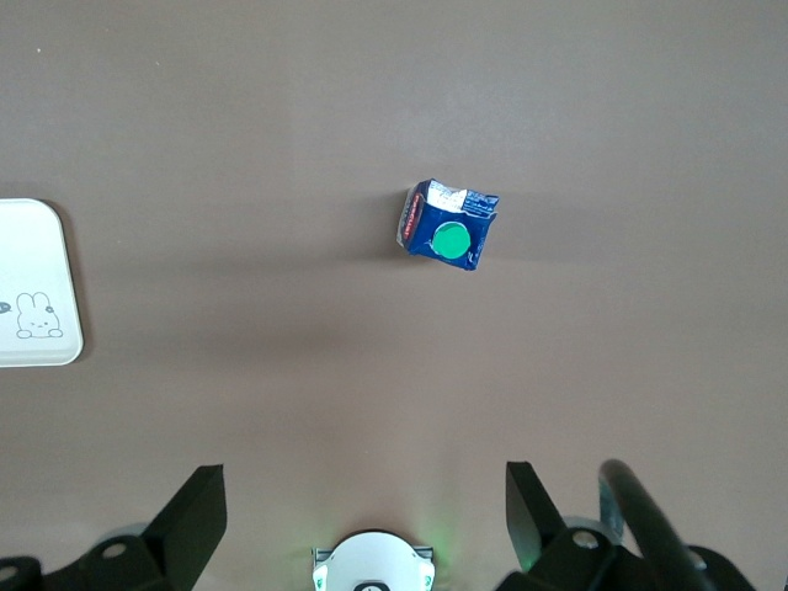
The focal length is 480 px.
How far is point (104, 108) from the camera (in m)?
0.570
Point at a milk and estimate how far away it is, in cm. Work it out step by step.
Location: (448, 229)
Opposite edges: (436, 257), (456, 189)
Apparent span = √((456 − 436)² + (257 − 189)²) = 71 px
Physical span ≈ 6.2 cm
Depth = focal length × physical span ÷ apparent span = 480 × 6.2 ÷ 71 = 41.9 cm
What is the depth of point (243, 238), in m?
0.615
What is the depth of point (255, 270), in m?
0.625
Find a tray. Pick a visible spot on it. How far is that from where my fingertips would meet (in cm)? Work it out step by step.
Where the fingertips would meet: pixel (365, 470), depth ≈ 16.4 cm
Tray: pixel (38, 283), depth ≈ 61.3 cm
Ahead = object depth − fingertip depth = 61.3 − 16.4 = 44.9 cm
Right of the fingertips ≈ -45.5 cm
Down from the fingertips ≈ -7.7 cm
Distance = √(ahead² + right² + down²) = √(44.9² + (-45.5)² + (-7.7)²) = 64.4 cm
